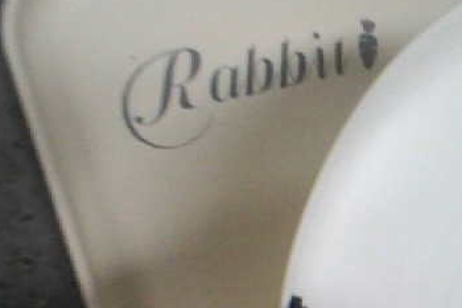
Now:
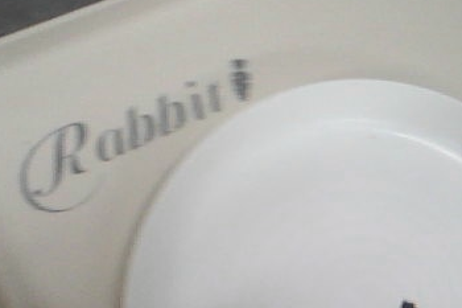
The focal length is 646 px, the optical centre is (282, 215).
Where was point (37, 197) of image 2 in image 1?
[139, 125]
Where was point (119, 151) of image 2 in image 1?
[234, 93]
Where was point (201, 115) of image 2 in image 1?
[322, 74]
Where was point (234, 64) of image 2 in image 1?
[363, 24]
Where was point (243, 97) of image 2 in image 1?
[369, 64]
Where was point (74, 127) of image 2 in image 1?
[187, 53]
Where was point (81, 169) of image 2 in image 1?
[190, 104]
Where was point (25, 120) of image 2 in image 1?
[135, 32]
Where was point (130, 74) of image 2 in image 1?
[256, 9]
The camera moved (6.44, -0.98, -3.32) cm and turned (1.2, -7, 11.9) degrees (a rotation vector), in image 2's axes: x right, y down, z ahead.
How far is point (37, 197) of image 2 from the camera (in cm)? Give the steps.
In image 1: (139, 125)
Lens distortion: small
Without the rotation = (139, 125) rotated by (-1.2, 7, -11.9) degrees = (206, 163)
Disparity in x = 206 − 37 = 169 px
Pixels from centre = 206 − 282 = -76 px
Depth = (focal length × move right − pixels from centre × move ahead) / disparity = (646 × 6.44 − (-76) × (-3.32)) / 169 = (4160.24 − 252.32) / 169 = 3907.92 / 169 = 23.1 cm
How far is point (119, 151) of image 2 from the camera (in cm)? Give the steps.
In image 1: (234, 93)
Lens distortion: small
Without the rotation = (234, 93) rotated by (-1.2, 7, -11.9) degrees = (290, 112)
Disparity in x = 290 − 119 = 171 px
Pixels from centre = 290 − 282 = 8 px
Depth = (focal length × move right − pixels from centre × move ahead) / disparity = (646 × 6.44 − 8 × (-3.32)) / 171 = (4160.24 − (-26.56)) / 171 = 4186.8 / 171 = 24.5 cm
